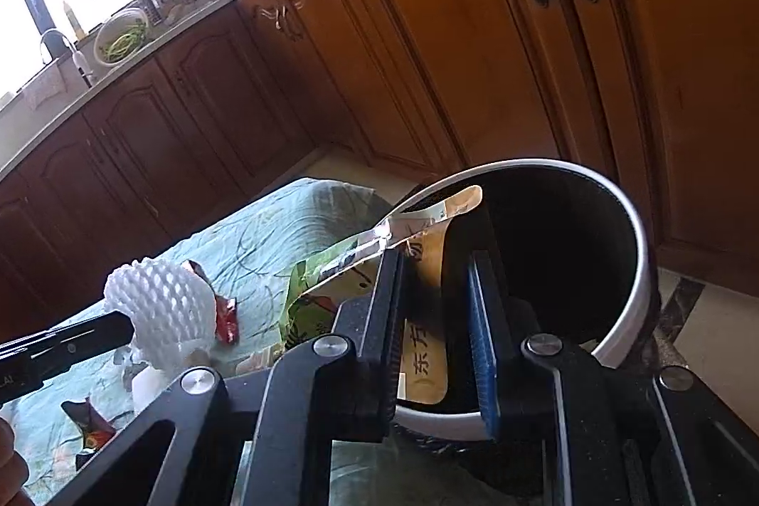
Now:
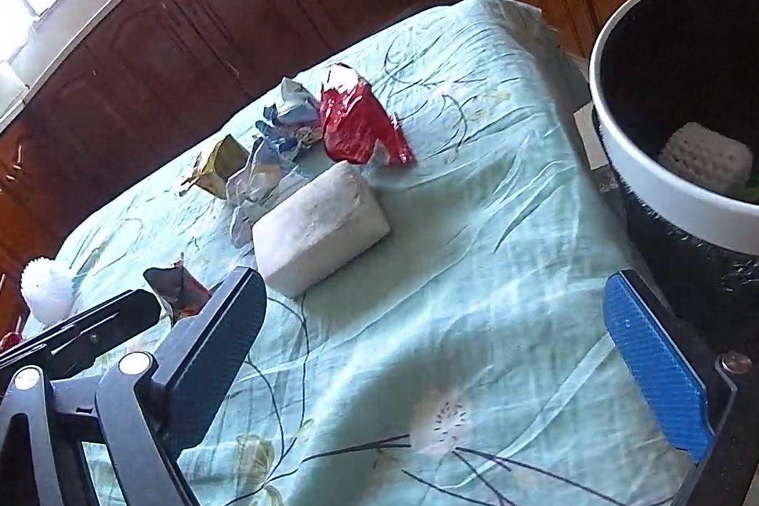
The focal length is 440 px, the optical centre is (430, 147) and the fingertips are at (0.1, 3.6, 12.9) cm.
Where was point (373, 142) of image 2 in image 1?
[210, 325]
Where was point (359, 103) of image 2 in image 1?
[197, 297]
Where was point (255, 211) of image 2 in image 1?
[134, 367]
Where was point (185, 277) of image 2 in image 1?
[92, 411]
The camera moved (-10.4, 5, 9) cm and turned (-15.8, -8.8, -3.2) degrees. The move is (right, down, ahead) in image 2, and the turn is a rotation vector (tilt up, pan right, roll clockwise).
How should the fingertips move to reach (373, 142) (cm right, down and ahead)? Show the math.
Same point in image 1: (210, 325)
Lens distortion: too large to triangulate
Estimated depth ≈ 27.8 cm
Right of the camera = (x - centre x) × depth / focal length = (373 - 430) × 27.8 / 440 = -3.6 cm
Down from the camera = (y - centre y) × depth / focal length = (142 - 147) × 27.8 / 440 = -0.3 cm
From the fingertips = (right, down, depth) - fingertips = (-3.6, -0.3, 27.8) - (0.1, 3.6, 12.9) = (-3.7, -3.9, 14.9) cm
Between the fingers? no
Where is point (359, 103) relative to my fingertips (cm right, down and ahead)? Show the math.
Same point in image 1: (197, 297)
Lens distortion: too large to triangulate
Estimated depth ≈ 25.8 cm
Right of the camera = (x - centre x) × depth / focal length = (359 - 430) × 25.8 / 440 = -4.2 cm
Down from the camera = (y - centre y) × depth / focal length = (103 - 147) × 25.8 / 440 = -2.6 cm
From the fingertips = (right, down, depth) - fingertips = (-4.2, -2.6, 25.8) - (0.1, 3.6, 12.9) = (-4.3, -6.2, 12.9) cm
Between the fingers? no
